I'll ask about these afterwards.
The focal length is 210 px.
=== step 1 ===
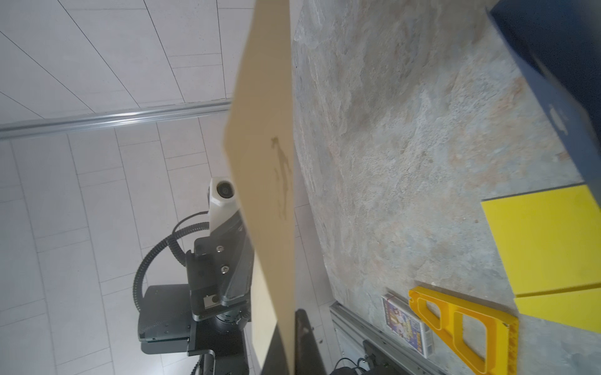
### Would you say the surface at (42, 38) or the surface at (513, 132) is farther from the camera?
surface at (42, 38)

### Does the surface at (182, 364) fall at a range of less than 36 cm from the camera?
no

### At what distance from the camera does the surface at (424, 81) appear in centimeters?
25.9

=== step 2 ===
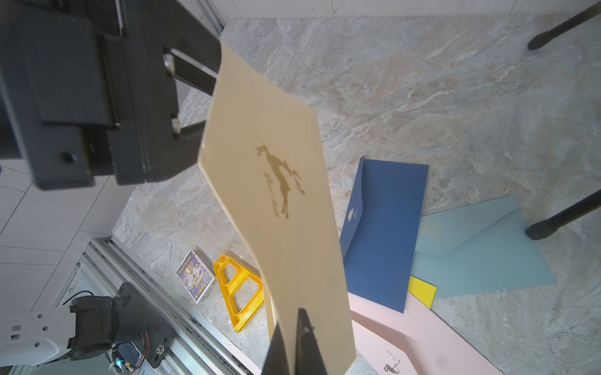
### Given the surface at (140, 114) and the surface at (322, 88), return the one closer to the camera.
surface at (140, 114)

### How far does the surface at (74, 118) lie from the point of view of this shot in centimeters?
8.6

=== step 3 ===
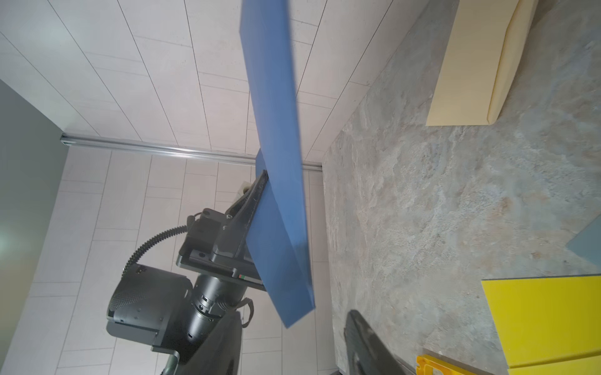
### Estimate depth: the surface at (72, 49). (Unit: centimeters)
48.1

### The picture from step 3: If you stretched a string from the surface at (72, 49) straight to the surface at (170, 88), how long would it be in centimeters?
19.7

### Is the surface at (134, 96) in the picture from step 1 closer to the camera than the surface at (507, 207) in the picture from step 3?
no

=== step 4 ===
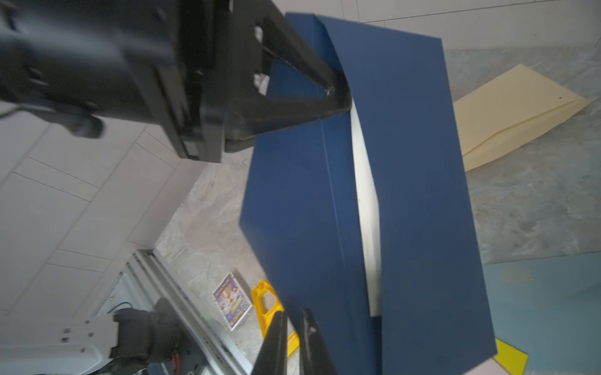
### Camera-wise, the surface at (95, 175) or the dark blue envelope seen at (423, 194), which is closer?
dark blue envelope seen at (423, 194)

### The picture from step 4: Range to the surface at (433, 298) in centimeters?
13.5

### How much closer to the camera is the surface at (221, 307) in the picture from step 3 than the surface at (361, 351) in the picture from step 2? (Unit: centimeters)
8.0

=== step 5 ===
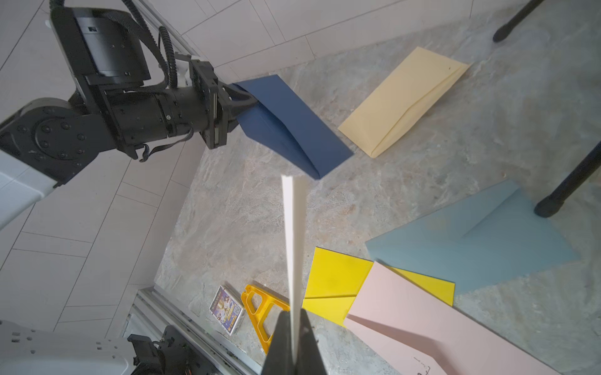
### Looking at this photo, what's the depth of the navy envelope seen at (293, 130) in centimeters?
40.0

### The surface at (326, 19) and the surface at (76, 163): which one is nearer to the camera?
surface at (76, 163)

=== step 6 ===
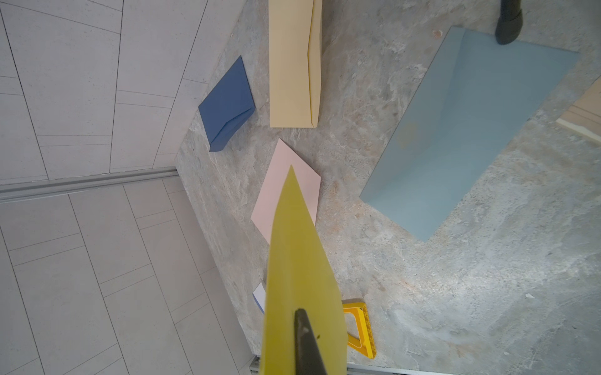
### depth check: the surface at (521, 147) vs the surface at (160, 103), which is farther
surface at (160, 103)

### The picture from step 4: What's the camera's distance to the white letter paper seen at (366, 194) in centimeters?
13.2

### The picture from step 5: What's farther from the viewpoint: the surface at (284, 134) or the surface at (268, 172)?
surface at (268, 172)

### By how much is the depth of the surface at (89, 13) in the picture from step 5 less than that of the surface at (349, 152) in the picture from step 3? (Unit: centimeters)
48.5

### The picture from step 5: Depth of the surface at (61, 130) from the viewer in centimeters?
21.8

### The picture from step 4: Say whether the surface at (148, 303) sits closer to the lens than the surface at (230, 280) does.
no

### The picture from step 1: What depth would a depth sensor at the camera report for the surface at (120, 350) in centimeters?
61.6

